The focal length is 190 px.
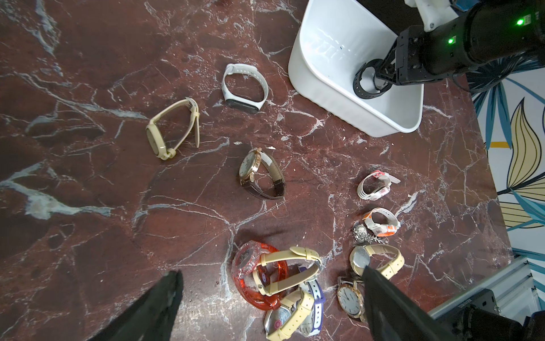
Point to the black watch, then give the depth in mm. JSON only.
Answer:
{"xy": [361, 83], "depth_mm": 364}

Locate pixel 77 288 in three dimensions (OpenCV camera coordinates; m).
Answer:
(-0.187, 0.106, 0.182)

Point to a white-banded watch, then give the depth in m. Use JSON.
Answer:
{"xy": [244, 88], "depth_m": 0.281}

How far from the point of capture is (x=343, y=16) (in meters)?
0.324

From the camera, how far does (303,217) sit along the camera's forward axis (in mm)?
285

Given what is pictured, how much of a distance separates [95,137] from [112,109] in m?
0.035

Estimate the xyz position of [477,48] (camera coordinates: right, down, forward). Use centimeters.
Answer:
(22.4, -12.3, 20.6)

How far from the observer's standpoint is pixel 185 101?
230mm

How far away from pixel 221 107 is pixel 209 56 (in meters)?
0.072

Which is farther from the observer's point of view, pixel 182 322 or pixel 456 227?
pixel 456 227

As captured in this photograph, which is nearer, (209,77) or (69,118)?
(69,118)

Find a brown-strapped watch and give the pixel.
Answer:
[261,174]

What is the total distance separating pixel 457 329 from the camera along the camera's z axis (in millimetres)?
356

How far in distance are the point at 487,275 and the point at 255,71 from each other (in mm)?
649

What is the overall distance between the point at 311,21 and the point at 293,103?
0.483 ft

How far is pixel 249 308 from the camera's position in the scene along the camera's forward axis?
0.237 metres

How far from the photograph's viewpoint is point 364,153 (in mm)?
352

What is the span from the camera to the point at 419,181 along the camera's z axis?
0.398 meters

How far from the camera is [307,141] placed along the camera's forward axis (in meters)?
0.307

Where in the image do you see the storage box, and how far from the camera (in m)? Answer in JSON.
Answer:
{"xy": [321, 94], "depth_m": 0.286}

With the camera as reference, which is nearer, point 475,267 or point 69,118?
point 69,118

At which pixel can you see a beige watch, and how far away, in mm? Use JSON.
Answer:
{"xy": [171, 130], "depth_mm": 235}
